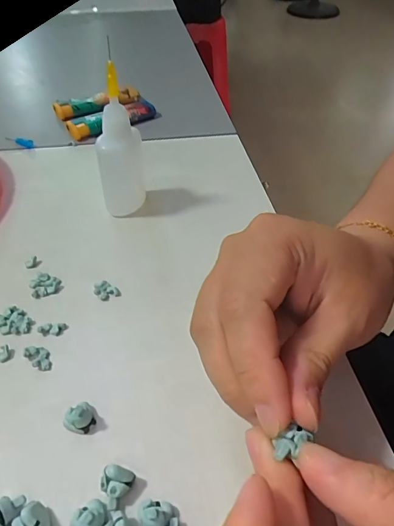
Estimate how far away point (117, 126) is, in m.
0.239
